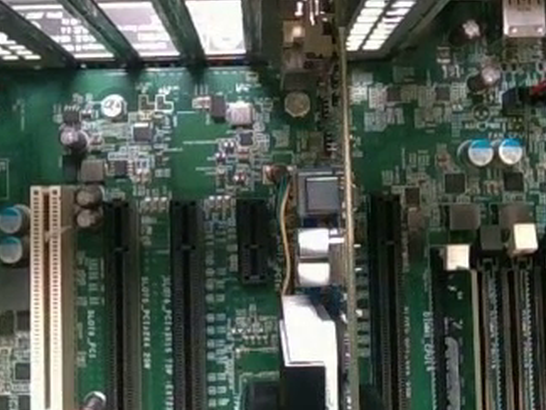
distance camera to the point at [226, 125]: 211 millimetres.
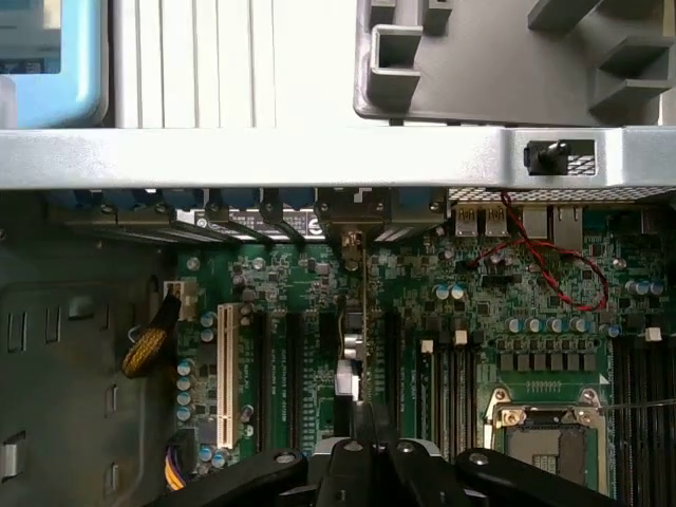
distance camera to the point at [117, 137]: 112 millimetres.
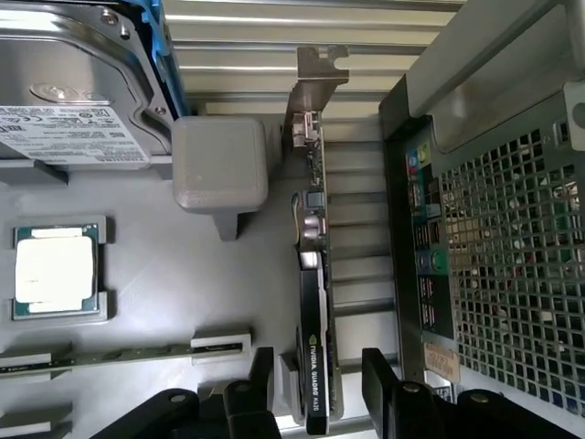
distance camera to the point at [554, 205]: 138 millimetres.
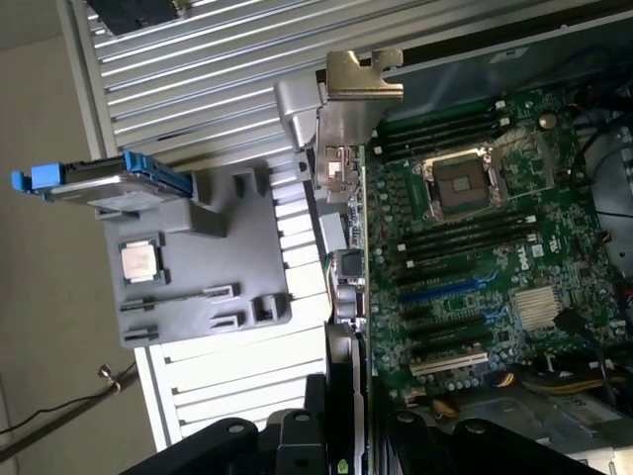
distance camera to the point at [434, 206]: 453 millimetres.
